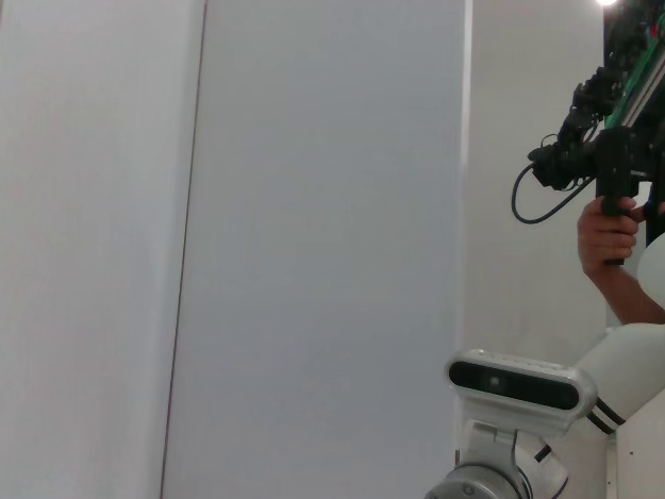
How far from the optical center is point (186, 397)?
2.602 ft

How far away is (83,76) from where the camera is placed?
0.657m

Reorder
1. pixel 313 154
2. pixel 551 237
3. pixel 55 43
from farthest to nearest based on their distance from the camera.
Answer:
1. pixel 551 237
2. pixel 313 154
3. pixel 55 43

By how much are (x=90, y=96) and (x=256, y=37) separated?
255 millimetres

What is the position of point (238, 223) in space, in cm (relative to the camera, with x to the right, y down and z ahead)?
(-11.7, -3.2, 81.1)

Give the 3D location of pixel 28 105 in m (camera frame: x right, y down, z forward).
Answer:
(-0.275, -0.130, 0.588)

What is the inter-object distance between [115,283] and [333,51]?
1.274 feet

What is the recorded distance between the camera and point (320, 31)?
82.4cm

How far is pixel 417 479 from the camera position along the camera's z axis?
28.75 inches

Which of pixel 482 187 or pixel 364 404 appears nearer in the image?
pixel 364 404

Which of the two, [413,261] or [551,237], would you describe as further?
[551,237]

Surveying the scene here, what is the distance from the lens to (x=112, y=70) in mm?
699

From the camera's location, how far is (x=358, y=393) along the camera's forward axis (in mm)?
757

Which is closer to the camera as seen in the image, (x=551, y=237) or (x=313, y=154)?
(x=313, y=154)

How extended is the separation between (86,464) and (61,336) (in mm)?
141

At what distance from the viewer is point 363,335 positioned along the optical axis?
76.5 centimetres

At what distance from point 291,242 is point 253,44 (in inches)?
10.39

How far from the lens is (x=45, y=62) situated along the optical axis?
1.996 feet

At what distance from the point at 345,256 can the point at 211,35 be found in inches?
13.56

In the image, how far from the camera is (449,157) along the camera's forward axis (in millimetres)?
776

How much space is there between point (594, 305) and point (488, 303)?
218mm

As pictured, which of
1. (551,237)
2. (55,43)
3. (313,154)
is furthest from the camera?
(551,237)

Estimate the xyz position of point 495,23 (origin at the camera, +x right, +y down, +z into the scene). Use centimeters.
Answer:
(39.0, -54.2, 157.5)
